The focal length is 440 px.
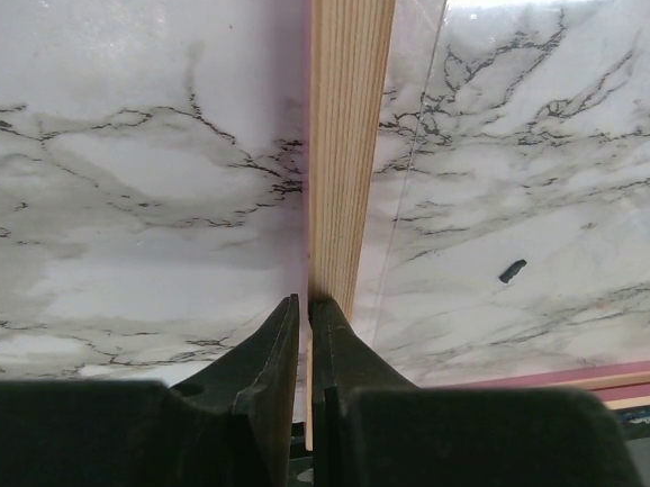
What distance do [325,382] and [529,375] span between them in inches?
9.04

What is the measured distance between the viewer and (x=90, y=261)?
14.7cm

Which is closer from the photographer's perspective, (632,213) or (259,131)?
(259,131)

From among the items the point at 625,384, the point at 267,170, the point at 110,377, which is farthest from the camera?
the point at 625,384

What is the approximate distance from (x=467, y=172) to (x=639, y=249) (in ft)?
0.333

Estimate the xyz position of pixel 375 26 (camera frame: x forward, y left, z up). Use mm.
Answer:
(102, -12, 50)

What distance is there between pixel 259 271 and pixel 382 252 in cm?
4.6

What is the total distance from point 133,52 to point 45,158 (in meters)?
0.040

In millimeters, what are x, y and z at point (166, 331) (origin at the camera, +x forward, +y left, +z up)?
(181, 65, -36)

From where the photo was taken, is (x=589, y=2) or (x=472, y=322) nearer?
(x=589, y=2)

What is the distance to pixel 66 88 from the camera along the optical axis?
10.6 centimetres

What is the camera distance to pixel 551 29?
0.111m

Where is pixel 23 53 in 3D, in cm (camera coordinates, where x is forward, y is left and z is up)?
(9.9, 6.8, 4.2)

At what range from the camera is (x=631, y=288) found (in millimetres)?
206

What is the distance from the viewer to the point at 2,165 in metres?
0.118

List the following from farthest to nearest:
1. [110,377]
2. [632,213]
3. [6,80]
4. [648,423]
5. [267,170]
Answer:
[648,423] > [110,377] > [632,213] > [267,170] > [6,80]

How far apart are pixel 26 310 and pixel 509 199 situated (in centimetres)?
17.9

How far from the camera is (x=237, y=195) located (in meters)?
0.136

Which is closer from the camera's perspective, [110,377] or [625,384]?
[110,377]

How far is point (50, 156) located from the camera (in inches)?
4.64

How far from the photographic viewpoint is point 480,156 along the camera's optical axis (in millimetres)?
137

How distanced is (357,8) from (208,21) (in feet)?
0.109

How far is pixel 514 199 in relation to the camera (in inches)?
6.02
